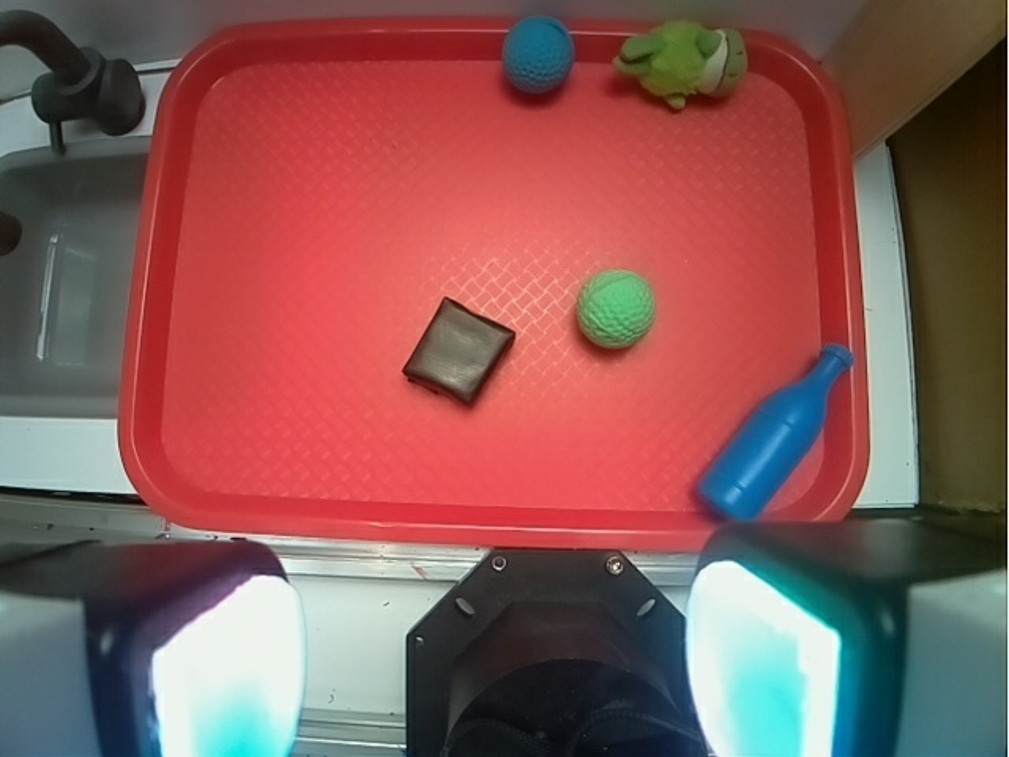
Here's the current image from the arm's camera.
### Putting the bottle at column 774, row 439 and the black block at column 457, row 349 in a lunchbox without changing their sideways order in the image, on which side does the black block at column 457, row 349 end up: left or right?
left

### Would the bottle at column 774, row 439 have to move leftward in the image to sit directly above or below the green ball?
yes

### Sliding a ruler held flat across the picture from its top edge downward, which of the bottle at column 774, row 439 or the green ball does the ruler reach first?
the green ball

### To close the gap between the black block at column 457, row 349 and the green ball by moving only the black block at column 457, row 349, which way should the arm slide it in the image, right or left?
right

